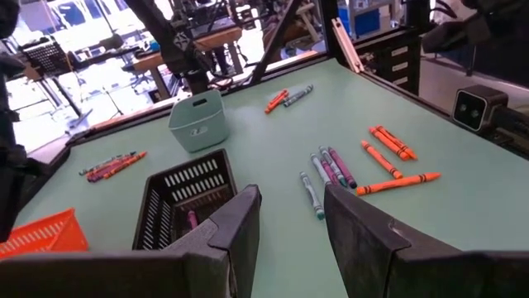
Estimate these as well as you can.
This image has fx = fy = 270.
down or up in the image to bring the gripper closer to the orange bin at (63, 235)?
a. up
b. down
Answer: b
The orange bin at (63, 235) is where the pale blue-grey crayon at (312, 198) has to end up. Which way does it move, left or right?
a. right
b. left
Answer: b
State whether the orange bin at (63, 235) lies to the right or left of the orange crayon at (375, 132) as seen in the image.
a. right
b. left
Answer: b
Look at the purple crayon at (350, 178): is the orange bin at (63, 235) to its left or its right in the photo?
a. right
b. left
Answer: b
Relative to the purple crayon at (350, 178), is the orange bin at (63, 235) up or down in the image?
a. down
b. up
Answer: a
From what you can see on screen, is the orange crayon at (375, 132) up or down from the purple crayon at (350, 178)?
a. up
b. down
Answer: a
Please state whether the pale blue-grey crayon at (312, 198) is down or up from the orange crayon at (375, 132) in the image frame.
a. up
b. down
Answer: b
